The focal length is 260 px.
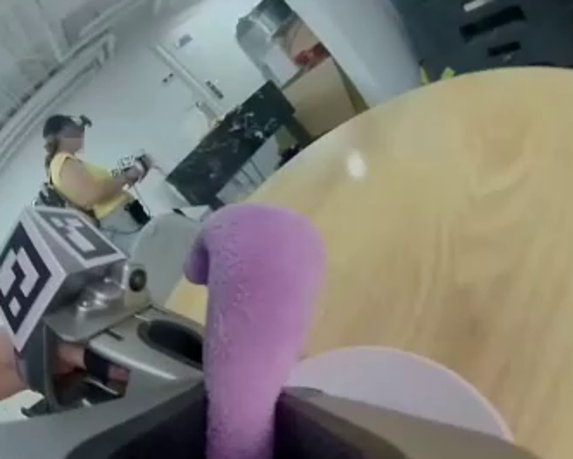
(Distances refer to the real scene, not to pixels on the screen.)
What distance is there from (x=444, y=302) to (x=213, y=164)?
28.96 inches

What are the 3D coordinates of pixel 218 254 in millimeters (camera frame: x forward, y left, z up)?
(96, 26, -9)

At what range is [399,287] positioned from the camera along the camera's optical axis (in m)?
0.156

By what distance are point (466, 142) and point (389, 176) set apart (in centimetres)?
7.3

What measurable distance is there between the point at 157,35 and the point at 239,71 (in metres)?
1.237

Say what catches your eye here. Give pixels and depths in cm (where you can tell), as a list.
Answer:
- cloth (252,318): 8.7 cm
- plate (411,397)

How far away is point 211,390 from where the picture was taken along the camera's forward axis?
7.9cm

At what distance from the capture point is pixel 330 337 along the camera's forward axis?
160mm

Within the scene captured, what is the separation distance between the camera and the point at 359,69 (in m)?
0.840

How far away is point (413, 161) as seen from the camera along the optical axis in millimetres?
234

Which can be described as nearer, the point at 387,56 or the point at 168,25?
the point at 387,56

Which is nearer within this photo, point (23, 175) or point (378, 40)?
point (378, 40)

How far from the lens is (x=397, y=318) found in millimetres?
142

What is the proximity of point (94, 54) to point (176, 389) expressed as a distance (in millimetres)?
3725

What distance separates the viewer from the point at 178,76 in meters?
3.070

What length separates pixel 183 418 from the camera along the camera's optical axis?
64 millimetres

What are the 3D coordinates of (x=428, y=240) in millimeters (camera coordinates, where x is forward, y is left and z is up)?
(165, -93, -6)
